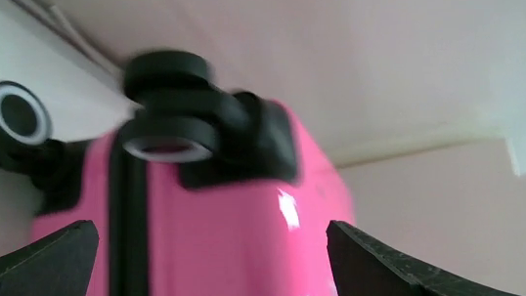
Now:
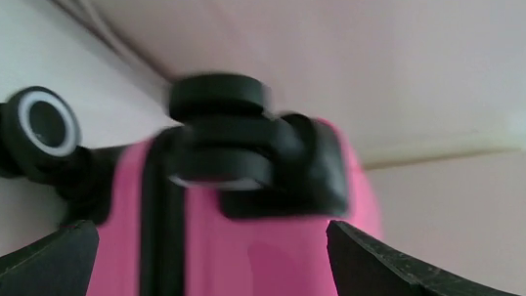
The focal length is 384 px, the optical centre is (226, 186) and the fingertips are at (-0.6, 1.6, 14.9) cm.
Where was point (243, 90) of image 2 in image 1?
[187, 65]
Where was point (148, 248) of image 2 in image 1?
[115, 223]
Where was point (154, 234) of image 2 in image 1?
[121, 210]
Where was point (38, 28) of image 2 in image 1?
[10, 33]
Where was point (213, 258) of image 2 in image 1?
[175, 228]
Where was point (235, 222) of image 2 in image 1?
[192, 192]
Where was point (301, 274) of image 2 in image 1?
[255, 237]
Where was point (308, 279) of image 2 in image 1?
[261, 241]
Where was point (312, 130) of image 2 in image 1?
[257, 104]
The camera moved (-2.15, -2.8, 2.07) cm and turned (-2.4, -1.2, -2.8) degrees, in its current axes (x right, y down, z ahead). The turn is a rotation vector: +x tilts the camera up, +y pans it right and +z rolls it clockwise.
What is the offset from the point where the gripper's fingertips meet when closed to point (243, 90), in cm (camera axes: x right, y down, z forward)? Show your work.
Match in image 1: (187, 65)
Lens distortion: small
Without the rotation = (187, 65) rotated by (2.4, 1.2, 2.8) degrees = (201, 46)
Disparity in y = 46 - 90 = -44 px
Pixels from centre = 46 - 186 = -140 px
Depth = (focal length × move down - pixels from centre × move ahead) / disparity = (384 × (-2.8) - (-140) × 2.07) / (-44) = (-1075.2 - (-289.8)) / (-44) = -785.4 / (-44) = 17.8 cm
Right of the camera = (x - centre x) × depth / focal length = (243 - 226) × 17.8 / 384 = 0.8 cm
Down from the camera = (y - centre y) × depth / focal length = (90 - 186) × 17.8 / 384 = -4.5 cm
From the fingertips = (right, down, depth) - fingertips = (0.8, -4.5, 17.8) - (-0.6, 1.6, 14.9) = (1.4, -6.1, 2.9) cm
Is that point where the fingertips would close? no
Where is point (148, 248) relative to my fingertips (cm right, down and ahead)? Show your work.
Match in image 1: (115, 223)
Lens distortion: small
Without the rotation = (115, 223) rotated by (2.4, 1.2, 2.8) degrees = (123, 201)
Disparity in y = 201 - 248 = -47 px
Pixels from centre = 201 - 186 = 15 px
Depth = (focal length × move down - pixels from centre × move ahead) / disparity = (384 × (-2.8) - 15 × 2.07) / (-47) = (-1075.2 - 31.05) / (-47) = -1106.25 / (-47) = 23.5 cm
Right of the camera = (x - centre x) × depth / focal length = (148 - 226) × 23.5 / 384 = -4.8 cm
Down from the camera = (y - centre y) × depth / focal length = (248 - 186) × 23.5 / 384 = 3.8 cm
From the fingertips = (right, down, depth) - fingertips = (-4.8, 3.8, 23.5) - (-0.6, 1.6, 14.9) = (-4.2, 2.2, 8.6) cm
Is that point where the fingertips would close? no
